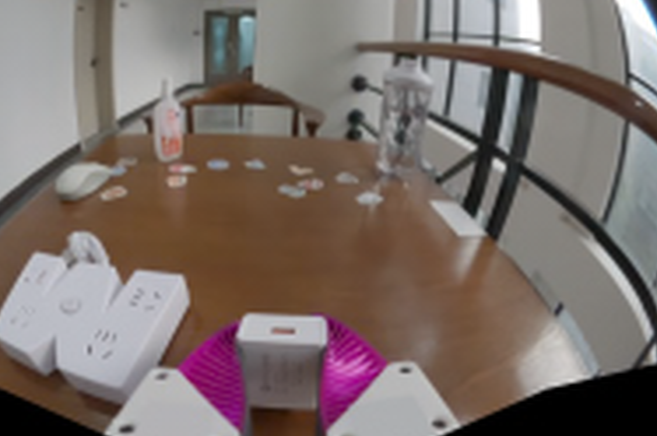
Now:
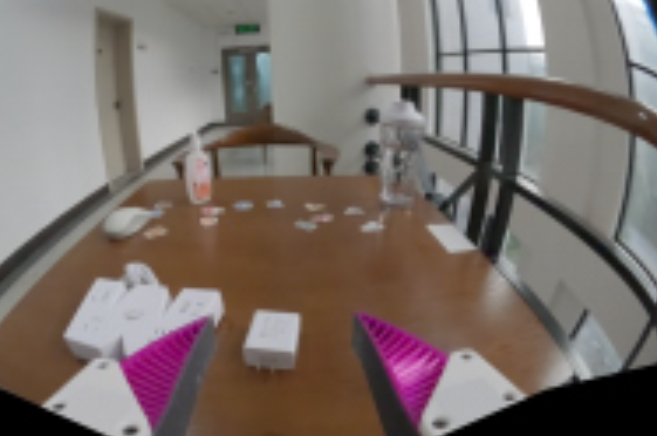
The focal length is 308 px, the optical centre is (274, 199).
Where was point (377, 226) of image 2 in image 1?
[374, 198]
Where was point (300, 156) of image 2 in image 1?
[281, 117]
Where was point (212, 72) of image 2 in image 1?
[194, 32]
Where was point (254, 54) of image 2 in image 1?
[238, 17]
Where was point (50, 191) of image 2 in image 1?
[21, 151]
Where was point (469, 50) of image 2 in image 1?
[459, 33]
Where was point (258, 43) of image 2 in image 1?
[243, 7]
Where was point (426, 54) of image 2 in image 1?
[415, 31]
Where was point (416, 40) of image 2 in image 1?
[406, 17]
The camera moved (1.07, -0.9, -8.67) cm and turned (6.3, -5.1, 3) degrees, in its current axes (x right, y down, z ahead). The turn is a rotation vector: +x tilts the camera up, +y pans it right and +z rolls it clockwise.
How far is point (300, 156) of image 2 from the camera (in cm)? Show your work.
Match in image 1: (281, 117)
Lens distortion: small
Without the rotation = (281, 117) rotated by (-6.3, 5.1, -3) degrees = (305, 151)
Parallax in x = 305 − 300 = 5 px, too small to triangulate
Estimated depth ≈ 191.7 cm
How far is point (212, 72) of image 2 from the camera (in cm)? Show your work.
Match in image 1: (194, 32)
Lens distortion: too large to triangulate
Estimated depth ≈ 719.1 cm
